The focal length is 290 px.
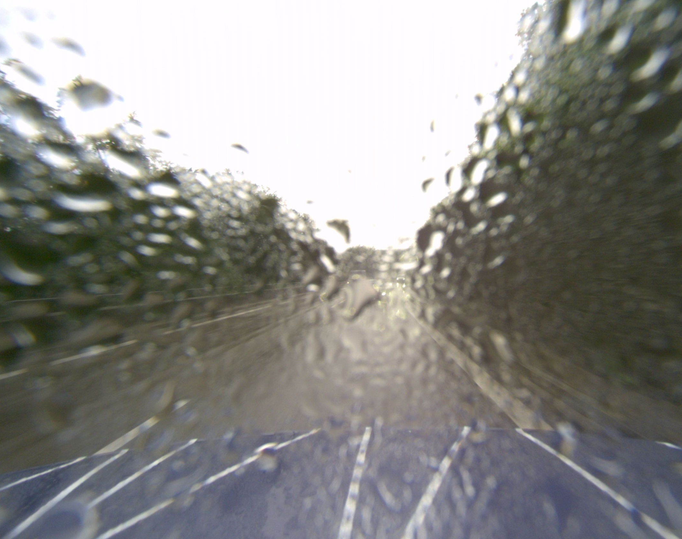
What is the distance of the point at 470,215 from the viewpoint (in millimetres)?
11862

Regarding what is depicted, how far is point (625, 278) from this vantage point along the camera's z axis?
137 inches

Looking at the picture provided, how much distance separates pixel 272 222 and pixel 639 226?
49.2 metres

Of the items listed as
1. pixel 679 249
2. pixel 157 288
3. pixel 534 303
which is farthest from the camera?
pixel 157 288

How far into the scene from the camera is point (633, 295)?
333 centimetres

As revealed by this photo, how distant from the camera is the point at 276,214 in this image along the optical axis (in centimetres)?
4705

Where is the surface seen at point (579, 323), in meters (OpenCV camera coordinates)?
(3.65, 0.83, 4.09)

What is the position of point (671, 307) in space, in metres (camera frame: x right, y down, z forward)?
(3.56, 0.41, 2.78)

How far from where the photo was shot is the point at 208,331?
1035 cm

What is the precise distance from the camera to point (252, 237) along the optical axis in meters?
47.0

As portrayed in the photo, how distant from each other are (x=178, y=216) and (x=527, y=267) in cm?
3376

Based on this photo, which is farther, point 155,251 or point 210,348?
point 155,251

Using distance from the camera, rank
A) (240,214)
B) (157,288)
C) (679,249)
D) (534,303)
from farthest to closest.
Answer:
(240,214)
(157,288)
(534,303)
(679,249)

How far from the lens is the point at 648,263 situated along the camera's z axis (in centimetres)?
322

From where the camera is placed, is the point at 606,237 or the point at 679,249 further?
the point at 606,237

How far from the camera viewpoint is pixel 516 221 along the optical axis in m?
7.22

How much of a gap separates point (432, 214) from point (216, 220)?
3011 centimetres

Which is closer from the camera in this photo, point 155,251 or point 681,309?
point 681,309

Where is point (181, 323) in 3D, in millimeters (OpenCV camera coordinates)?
(-5868, 2067, 11518)

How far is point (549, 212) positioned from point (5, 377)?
36.5ft

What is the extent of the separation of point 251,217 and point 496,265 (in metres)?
37.9

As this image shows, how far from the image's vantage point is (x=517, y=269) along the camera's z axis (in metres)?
6.50

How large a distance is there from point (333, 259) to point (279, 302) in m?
45.6
